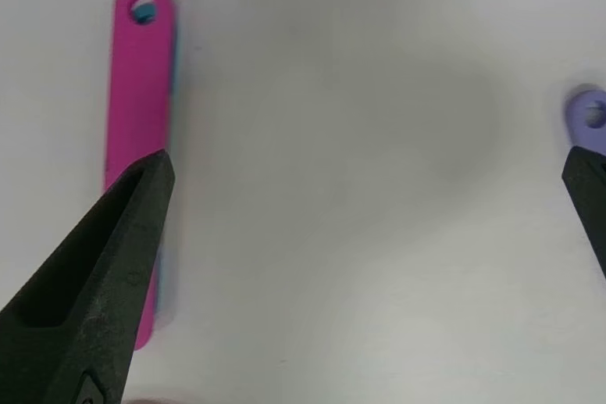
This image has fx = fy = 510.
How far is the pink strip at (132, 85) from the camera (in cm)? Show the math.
Real size ~ 2.0 cm
Endpoints: (110, 84), (170, 88)
Apparent size = sqrt((170 - 110)**2 + (88 - 84)**2) = 60 px
Distance = focal length * real size / apparent size = 510 * 2.0 / 60 = 17.0 cm
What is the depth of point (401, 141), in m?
0.187
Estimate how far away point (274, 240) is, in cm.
19.2
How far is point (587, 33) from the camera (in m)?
0.182
